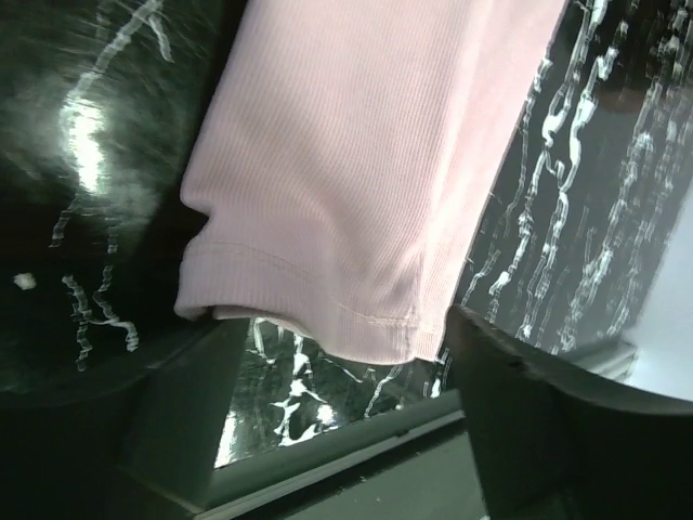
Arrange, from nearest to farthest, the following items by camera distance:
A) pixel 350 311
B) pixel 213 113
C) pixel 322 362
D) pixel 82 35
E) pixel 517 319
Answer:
pixel 82 35, pixel 213 113, pixel 350 311, pixel 322 362, pixel 517 319

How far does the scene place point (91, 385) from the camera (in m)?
0.077

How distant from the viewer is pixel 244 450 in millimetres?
173

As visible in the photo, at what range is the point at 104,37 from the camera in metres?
0.102

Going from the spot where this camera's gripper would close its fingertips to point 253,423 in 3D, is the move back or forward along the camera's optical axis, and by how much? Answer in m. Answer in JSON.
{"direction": "forward", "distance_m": 0.023}

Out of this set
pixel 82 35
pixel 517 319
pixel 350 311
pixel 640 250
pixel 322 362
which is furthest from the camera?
pixel 640 250

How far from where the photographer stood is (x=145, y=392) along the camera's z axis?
8.4 cm

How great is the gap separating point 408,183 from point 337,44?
54 mm

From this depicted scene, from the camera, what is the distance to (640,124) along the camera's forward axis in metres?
0.361

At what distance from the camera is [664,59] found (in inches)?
13.85

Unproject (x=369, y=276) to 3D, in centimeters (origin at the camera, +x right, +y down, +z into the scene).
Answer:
(0.8, 0.5, 16.5)

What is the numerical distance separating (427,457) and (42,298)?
0.820 ft

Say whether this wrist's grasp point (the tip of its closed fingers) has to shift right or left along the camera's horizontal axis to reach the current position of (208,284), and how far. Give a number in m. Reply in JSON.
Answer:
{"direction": "left", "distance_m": 0.040}

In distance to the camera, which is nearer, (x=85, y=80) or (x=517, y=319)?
(x=85, y=80)

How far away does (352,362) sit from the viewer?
0.662 feet

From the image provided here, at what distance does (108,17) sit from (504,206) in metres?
0.215

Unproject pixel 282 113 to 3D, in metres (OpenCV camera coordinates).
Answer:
(-0.020, -0.046, 0.129)

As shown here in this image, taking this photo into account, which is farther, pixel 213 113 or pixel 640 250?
pixel 640 250

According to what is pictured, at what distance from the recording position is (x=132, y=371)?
8.6cm

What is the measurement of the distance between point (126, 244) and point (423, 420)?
216mm

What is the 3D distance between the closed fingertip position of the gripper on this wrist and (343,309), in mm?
15

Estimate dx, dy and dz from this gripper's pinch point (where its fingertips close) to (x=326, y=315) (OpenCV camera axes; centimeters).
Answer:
(-0.6, 0.0, 0.6)

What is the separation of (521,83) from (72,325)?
0.721ft

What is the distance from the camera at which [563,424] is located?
0.072 m

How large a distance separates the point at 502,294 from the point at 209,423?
221 millimetres

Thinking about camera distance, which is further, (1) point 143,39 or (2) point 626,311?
(2) point 626,311

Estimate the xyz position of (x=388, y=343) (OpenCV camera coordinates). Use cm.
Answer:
(1.7, 3.4, 17.8)
